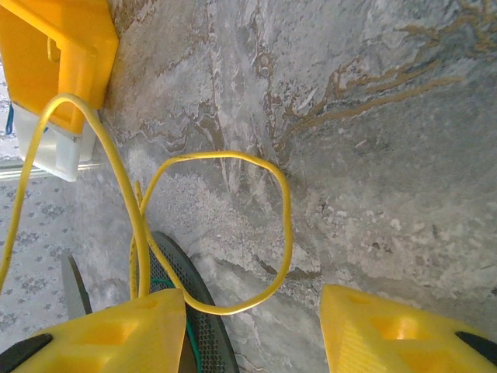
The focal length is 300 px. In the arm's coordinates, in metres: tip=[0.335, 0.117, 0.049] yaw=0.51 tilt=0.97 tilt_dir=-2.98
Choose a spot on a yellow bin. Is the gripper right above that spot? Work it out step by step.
Yellow bin: pixel (57, 43)
Spot straight below the gripper: (324, 272)
Gap right in the picture: about -0.207 m
Gap up in the picture: about 0.125 m
Picture right, in the arm's axes = (cos(yaw), sin(yaw)) = (cos(0.51), sin(0.51)) = (0.873, 0.488)
Picture up, in the arm's axes = (-sin(yaw), cos(yaw)) = (-0.488, 0.873)
Move = gap right * picture right + gap up * picture up = -0.207 * (0.873, 0.488) + 0.125 * (-0.488, 0.873) = (-0.242, 0.008) m
Target = tip + move = (0.335, 0.117) + (-0.242, 0.008) = (0.093, 0.125) m
Distance to move = sqrt((-0.242)^2 + 0.008^2) = 0.242 m
Lined up (within 0.02 m)? 0.242 >= 0.02, so no
